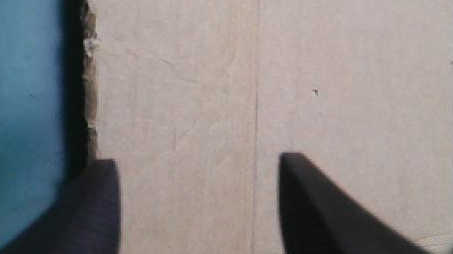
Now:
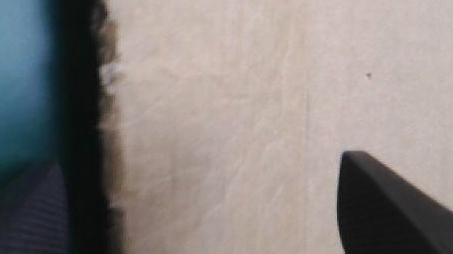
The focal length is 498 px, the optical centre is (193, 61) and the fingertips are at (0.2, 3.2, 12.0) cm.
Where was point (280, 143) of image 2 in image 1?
[227, 124]
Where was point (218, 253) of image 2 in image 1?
[169, 185]
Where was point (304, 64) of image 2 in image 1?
[251, 71]
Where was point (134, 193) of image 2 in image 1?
[104, 122]
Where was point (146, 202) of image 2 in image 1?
[113, 130]
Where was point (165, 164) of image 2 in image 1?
[128, 110]
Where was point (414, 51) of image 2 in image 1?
[362, 80]
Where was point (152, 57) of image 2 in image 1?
[120, 41]
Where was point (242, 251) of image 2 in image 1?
[191, 192]
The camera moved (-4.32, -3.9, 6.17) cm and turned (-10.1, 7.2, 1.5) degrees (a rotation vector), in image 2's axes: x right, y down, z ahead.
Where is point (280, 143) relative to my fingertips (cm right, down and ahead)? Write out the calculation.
In image 1: (227, 124)
Lens distortion: small
Without the rotation = (227, 124) rotated by (10.1, -7.2, -1.5) degrees = (165, 36)
Disparity in x = 165 − 280 = -115 px
Pixels from centre = 165 − 193 = -28 px
Depth = (focal length × move right − pixels from centre × move ahead) ÷ disparity = (498 × (-4.32) − (-28) × 6.17) ÷ (-115) = (-2151.36 − (-172.76)) ÷ (-115) = -1978.6 ÷ (-115) = 17.2 cm
Right of the camera = (x − centre x) × depth ÷ focal length = (280 − 193) × 17.2 ÷ 498 = 3.0 cm
Down from the camera = (y − centre y) × depth ÷ focal length = (143 − 61) × 17.2 ÷ 498 = 2.8 cm
From the fingertips = (right, down, depth) − fingertips = (3.0, 2.8, 17.2) − (0.2, 3.2, 12.0) = (2.8, -0.4, 5.2) cm
Would the fingertips close on that exact spot? no
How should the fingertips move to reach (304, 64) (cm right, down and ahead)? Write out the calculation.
In image 1: (251, 71)
Lens distortion: small
Without the rotation = (251, 71) rotated by (10.1, -7.2, -1.5) degrees = (187, -18)
Disparity in x = 187 − 304 = -117 px
Pixels from centre = 187 − 193 = -6 px
Depth = (focal length × move right − pixels from centre × move ahead) ÷ disparity = (498 × (-4.32) − (-6) × 6.17) ÷ (-117) = (-2151.36 − (-37.02)) ÷ (-117) = -2114.34 ÷ (-117) = 18.1 cm
Right of the camera = (x − centre x) × depth ÷ focal length = (304 − 193) × 18.1 ÷ 498 = 4.0 cm
Down from the camera = (y − centre y) × depth ÷ focal length = (64 − 61) × 18.1 ÷ 498 = 0.1 cm
From the fingertips = (right, down, depth) − fingertips = (4.0, 0.1, 18.1) − (0.2, 3.2, 12.0) = (3.8, -3.1, 6.1) cm
Would the fingertips close on that exact spot? no
